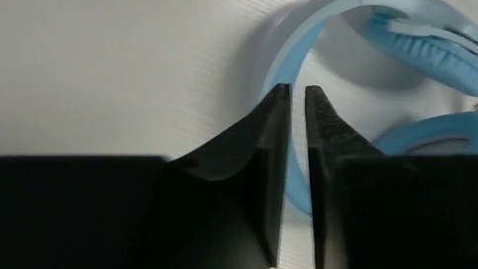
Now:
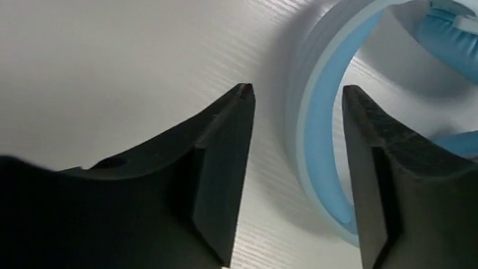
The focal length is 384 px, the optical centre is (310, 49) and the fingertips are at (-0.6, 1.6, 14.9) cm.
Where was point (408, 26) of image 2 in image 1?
[359, 29]
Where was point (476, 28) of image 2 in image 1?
[405, 30]
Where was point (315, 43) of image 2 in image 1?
[269, 51]
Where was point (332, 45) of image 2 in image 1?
[282, 53]
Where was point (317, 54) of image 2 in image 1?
[269, 63]
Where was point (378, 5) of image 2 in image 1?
[319, 16]
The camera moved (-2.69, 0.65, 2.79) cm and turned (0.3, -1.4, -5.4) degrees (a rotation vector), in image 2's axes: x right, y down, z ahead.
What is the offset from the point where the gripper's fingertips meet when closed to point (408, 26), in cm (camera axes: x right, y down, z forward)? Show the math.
In image 1: (359, 29)
Lens distortion: small
Without the rotation = (359, 29) rotated by (-0.3, 1.4, 5.4) degrees = (370, 36)
Shift in x = 370 − 408 = -38 px
Pixels from centre = 370 − 310 = 60 px
Depth = (focal length × move right − pixels from centre × move ahead) / shift = (384 × (-2.69) − 60 × 2.79) / (-38) = (-1032.96 − 167.4) / (-38) = -1200.36 / (-38) = 31.6 cm
Right of the camera = (x − centre x) × depth / focal length = (408 − 310) × 31.6 / 384 = 8.1 cm
Down from the camera = (y − centre y) × depth / focal length = (26 − 49) × 31.6 / 384 = -1.9 cm
Offset = (right, down, depth) − fingertips = (8.1, -1.9, 31.6) − (-0.6, 1.6, 14.9) = (8.7, -3.5, 16.7) cm
Between the fingers? no
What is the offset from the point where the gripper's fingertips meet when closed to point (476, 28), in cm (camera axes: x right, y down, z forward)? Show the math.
In image 1: (405, 30)
Lens distortion: small
Without the rotation = (405, 30) rotated by (-0.3, 1.4, 5.4) degrees = (416, 41)
Shift in x = 416 − 476 = -60 px
Pixels from centre = 416 − 310 = 106 px
Depth = (focal length × move right − pixels from centre × move ahead) / shift = (384 × (-2.69) − 106 × 2.79) / (-60) = (-1032.96 − 295.74) / (-60) = -1328.7 / (-60) = 22.1 cm
Right of the camera = (x − centre x) × depth / focal length = (476 − 310) × 22.1 / 384 = 9.6 cm
Down from the camera = (y − centre y) × depth / focal length = (28 − 49) × 22.1 / 384 = -1.2 cm
Offset = (right, down, depth) − fingertips = (9.6, -1.2, 22.1) − (-0.6, 1.6, 14.9) = (10.2, -2.8, 7.2) cm
Between the fingers? no
